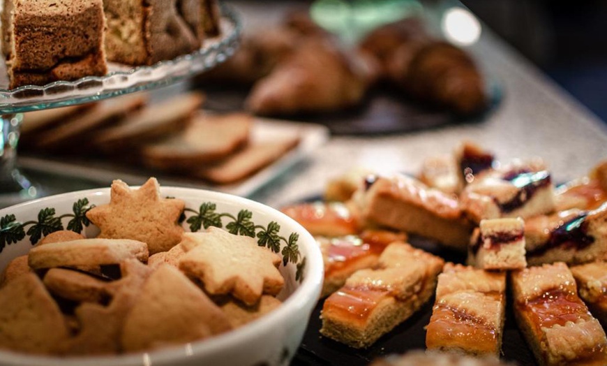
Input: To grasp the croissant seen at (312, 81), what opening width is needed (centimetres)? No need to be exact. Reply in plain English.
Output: A grasp on the croissant seen at (312, 81) requires a jaw opening of about 7 cm.
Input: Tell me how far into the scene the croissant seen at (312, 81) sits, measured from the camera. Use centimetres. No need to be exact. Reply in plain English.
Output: The range from the camera to the croissant seen at (312, 81) is 93 cm.
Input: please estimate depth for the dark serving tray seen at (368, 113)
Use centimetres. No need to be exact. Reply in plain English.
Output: Measured from the camera, the dark serving tray seen at (368, 113) is 95 cm away.
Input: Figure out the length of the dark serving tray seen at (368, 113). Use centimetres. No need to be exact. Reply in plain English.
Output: A ruler laid along the dark serving tray seen at (368, 113) would read about 28 cm.
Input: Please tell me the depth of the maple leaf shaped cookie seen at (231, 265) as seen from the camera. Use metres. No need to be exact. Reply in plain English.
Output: Relative to the camera, the maple leaf shaped cookie seen at (231, 265) sits at a depth of 0.53 m.
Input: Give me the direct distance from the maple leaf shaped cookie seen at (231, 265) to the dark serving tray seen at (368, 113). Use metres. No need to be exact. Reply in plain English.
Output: Measured point to point, the maple leaf shaped cookie seen at (231, 265) and the dark serving tray seen at (368, 113) are 0.44 m apart.
